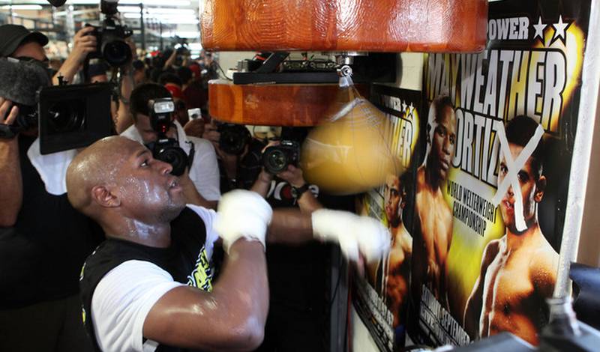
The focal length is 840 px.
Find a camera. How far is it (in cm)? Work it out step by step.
Position in the image: (163, 141)
Opposite edges: (155, 99), (177, 175)
Size in pixels = √((177 - 155)² + (175 - 99)²) = 79 px
Physical size ≈ 26.7 cm
Distance = focal length × physical size / size in pixels = 840 × 26.7 / 79 = 283.9 cm
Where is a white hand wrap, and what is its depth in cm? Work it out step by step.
Position in the image: (352, 234)
Opposite edges: (312, 218), (388, 248)
Size in pixels = √((388 - 312)² + (248 - 218)²) = 82 px
Physical size ≈ 22.3 cm
Distance = focal length × physical size / size in pixels = 840 × 22.3 / 82 = 228.4 cm
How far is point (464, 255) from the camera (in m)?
1.957
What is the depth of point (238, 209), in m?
2.142
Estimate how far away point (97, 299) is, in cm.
200.4
